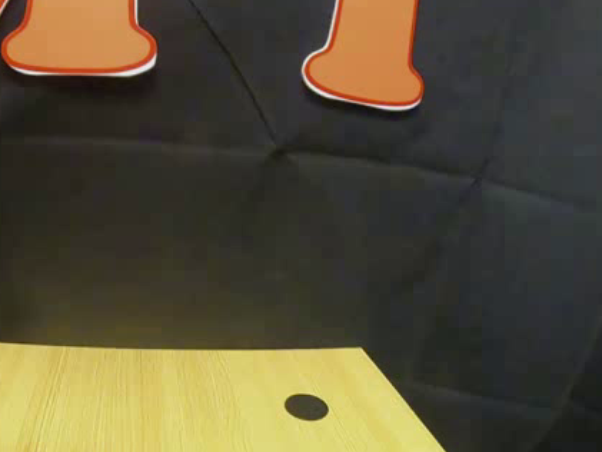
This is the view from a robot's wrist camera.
Do you have the desktop in sight? Answer yes or no.
=> yes
Which has the larger depth value, the spot at x=501, y=189 or the spot at x=19, y=362?
=> It's the spot at x=501, y=189.
